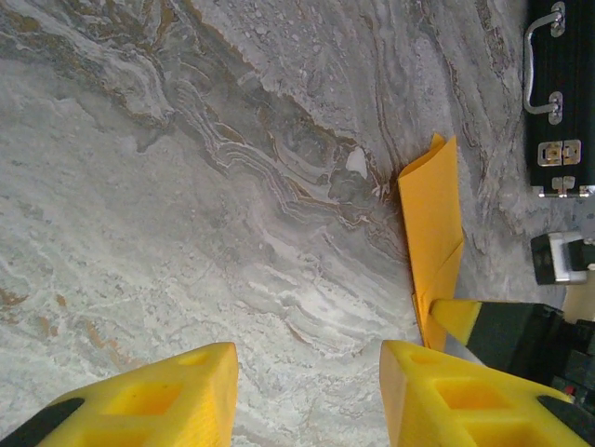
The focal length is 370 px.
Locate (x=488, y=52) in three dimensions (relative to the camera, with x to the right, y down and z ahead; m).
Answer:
(0.186, -0.171, 0.360)

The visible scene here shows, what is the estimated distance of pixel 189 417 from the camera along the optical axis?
0.059 m

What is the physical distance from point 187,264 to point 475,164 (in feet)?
0.989

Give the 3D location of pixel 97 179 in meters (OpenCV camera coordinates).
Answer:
(-0.077, -0.017, 0.135)

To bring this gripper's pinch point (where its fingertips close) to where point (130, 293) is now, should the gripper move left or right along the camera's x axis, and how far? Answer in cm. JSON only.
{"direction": "left", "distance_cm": 7.0}

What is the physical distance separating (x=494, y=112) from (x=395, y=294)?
238mm

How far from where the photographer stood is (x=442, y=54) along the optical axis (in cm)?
29.9

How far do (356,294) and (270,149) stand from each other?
11.4 centimetres

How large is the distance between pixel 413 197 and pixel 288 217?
113mm

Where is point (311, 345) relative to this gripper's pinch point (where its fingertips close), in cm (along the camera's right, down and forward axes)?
(0.5, 3.8, 12.4)

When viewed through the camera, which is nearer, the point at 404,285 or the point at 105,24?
the point at 105,24

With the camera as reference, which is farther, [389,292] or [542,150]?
[542,150]

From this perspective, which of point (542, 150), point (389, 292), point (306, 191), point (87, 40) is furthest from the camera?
point (542, 150)

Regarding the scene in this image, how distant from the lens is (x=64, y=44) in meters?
0.126

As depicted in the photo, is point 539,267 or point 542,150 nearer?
point 539,267

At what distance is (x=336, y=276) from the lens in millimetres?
228

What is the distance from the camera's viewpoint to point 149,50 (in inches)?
5.71

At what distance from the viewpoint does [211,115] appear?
165 millimetres

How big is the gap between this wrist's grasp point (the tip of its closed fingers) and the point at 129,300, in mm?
88

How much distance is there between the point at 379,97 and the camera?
0.810 feet

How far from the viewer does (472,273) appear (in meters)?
0.365

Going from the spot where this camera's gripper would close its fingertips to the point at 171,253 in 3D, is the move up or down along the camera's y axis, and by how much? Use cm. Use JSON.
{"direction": "up", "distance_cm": 2.2}

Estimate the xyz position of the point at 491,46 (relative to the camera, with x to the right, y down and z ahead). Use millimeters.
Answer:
(191, -179, 364)

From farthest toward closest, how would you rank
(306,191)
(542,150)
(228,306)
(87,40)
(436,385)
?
(542,150), (306,191), (228,306), (87,40), (436,385)

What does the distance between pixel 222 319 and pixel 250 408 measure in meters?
0.053

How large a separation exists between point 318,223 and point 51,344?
138 millimetres

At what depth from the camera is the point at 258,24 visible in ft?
0.587
